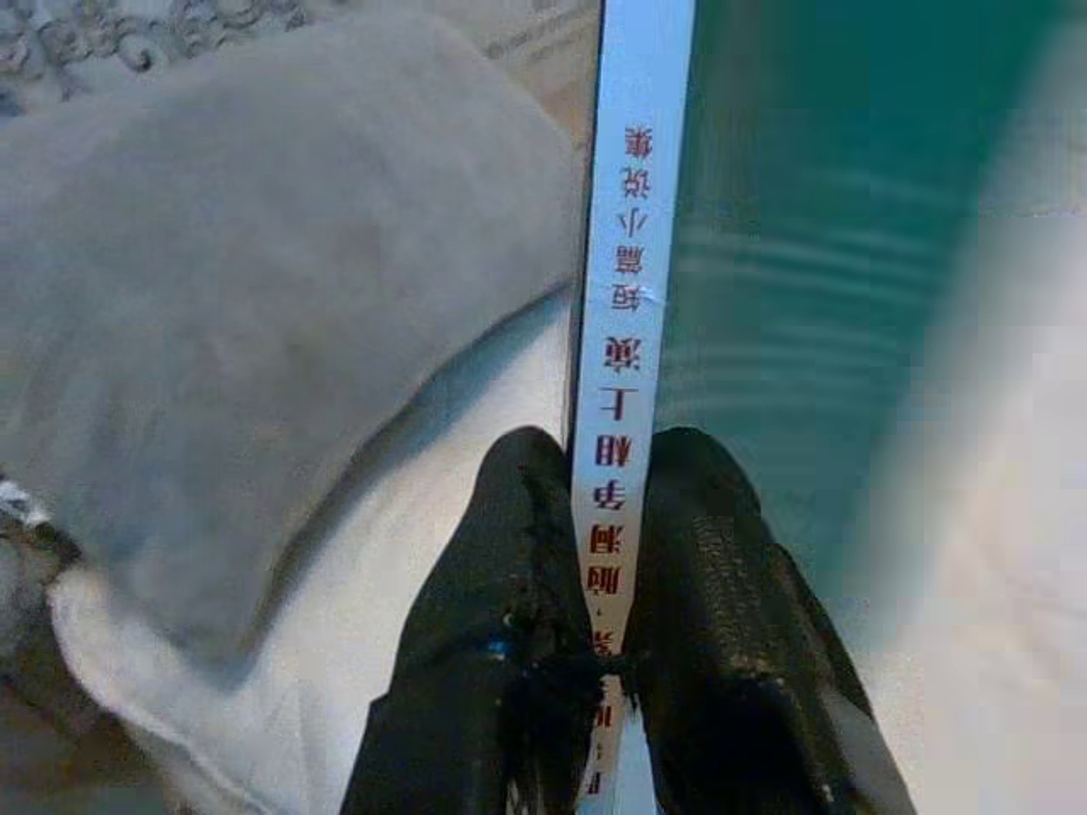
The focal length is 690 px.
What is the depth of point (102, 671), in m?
0.34
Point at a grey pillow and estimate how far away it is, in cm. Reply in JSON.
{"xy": [255, 241], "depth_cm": 30.0}
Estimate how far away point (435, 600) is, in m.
0.07
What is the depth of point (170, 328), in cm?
27.7
